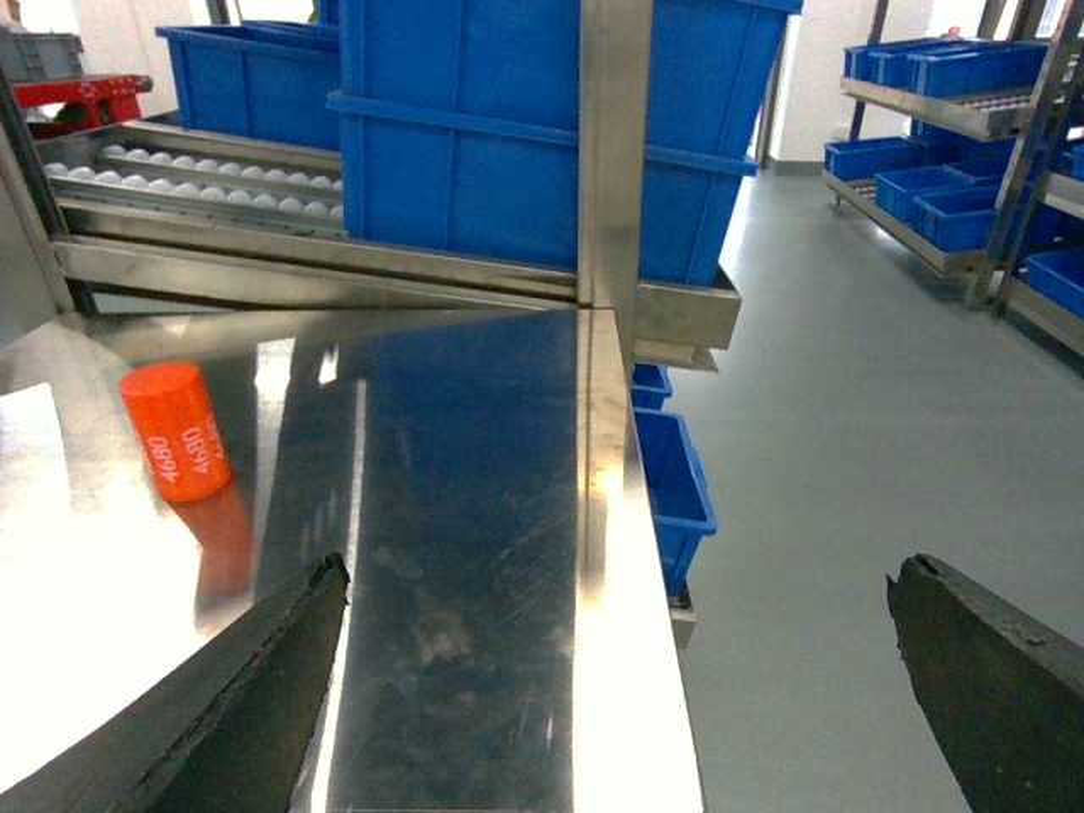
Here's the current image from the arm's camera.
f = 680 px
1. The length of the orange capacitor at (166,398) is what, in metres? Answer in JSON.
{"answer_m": 0.091}
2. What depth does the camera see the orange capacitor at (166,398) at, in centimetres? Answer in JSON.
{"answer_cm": 41.3}
